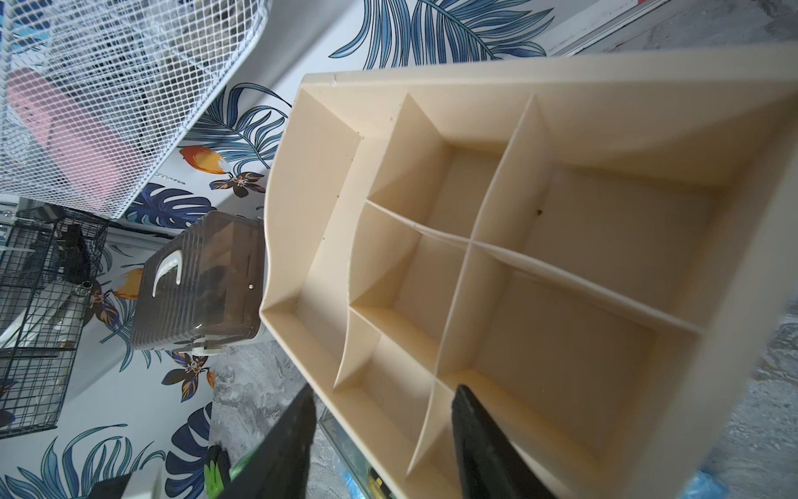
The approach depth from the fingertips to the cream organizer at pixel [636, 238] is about 1.2 in.
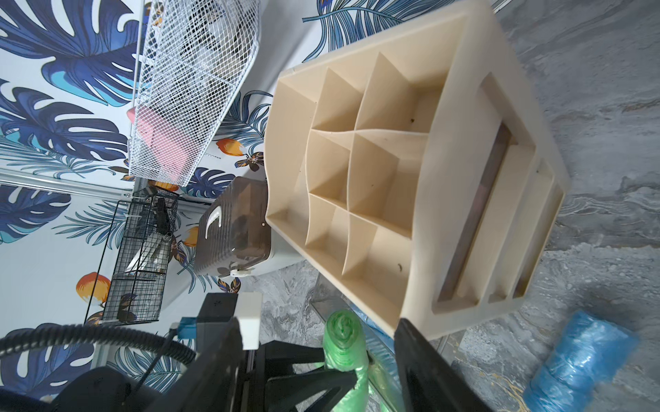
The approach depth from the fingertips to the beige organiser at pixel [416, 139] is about 2.4 in.
